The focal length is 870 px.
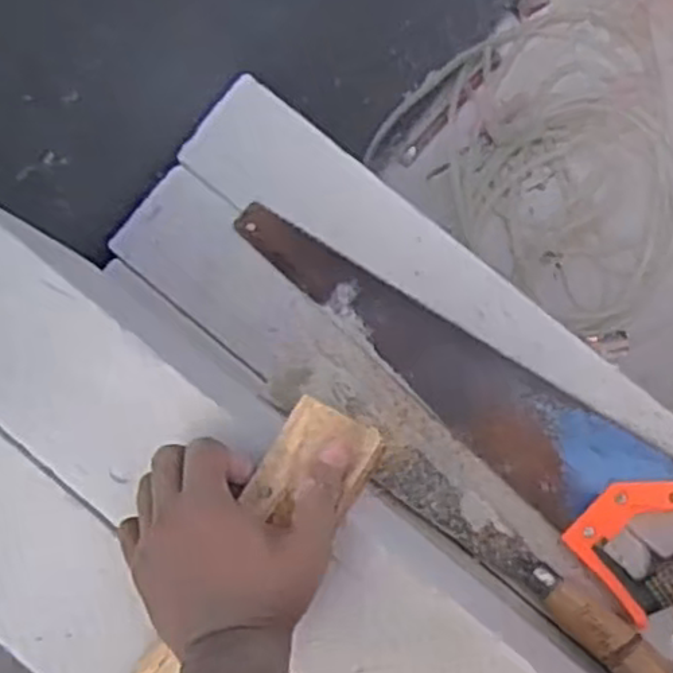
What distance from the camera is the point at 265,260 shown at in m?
0.78

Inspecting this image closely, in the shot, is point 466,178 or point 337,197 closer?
point 337,197

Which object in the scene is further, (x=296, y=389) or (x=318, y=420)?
(x=296, y=389)

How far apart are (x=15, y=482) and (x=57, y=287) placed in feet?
0.41

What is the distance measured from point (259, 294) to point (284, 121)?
5.77 inches

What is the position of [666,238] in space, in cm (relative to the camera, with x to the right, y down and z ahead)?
(43.1, -12.9, 110.1)

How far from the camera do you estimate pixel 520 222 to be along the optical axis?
1129 millimetres

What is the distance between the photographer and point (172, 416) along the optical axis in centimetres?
56.4

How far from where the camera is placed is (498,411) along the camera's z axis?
0.72m

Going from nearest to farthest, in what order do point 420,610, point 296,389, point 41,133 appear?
point 420,610
point 41,133
point 296,389

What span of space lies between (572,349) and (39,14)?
438mm

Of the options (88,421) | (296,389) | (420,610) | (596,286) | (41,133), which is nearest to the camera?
(420,610)

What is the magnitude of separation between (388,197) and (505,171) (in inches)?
16.93

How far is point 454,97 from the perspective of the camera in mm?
1158

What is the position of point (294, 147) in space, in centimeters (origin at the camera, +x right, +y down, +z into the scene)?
(-3.0, -15.6, 78.0)

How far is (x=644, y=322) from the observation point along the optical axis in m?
1.09

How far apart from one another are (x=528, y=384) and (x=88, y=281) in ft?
1.20

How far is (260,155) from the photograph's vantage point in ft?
2.58

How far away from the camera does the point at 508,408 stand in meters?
0.71

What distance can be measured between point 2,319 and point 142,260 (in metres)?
0.21

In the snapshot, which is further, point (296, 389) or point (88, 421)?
point (296, 389)

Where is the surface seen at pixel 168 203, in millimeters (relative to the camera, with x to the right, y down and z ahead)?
(-136, -109, 799)

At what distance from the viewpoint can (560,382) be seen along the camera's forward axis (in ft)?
2.31
